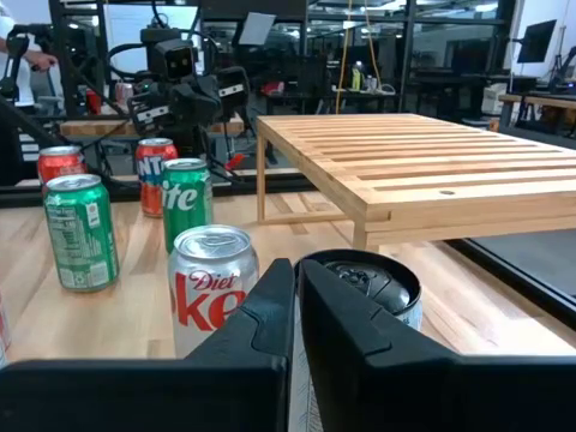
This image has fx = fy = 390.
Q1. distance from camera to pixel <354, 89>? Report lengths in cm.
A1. 406.6 centimetres from the camera.

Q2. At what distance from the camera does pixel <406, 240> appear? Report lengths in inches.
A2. It's 10.0 inches away.

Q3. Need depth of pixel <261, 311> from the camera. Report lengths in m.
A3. The camera is 0.074 metres from pixel <261, 311>.

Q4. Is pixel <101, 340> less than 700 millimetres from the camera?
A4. Yes

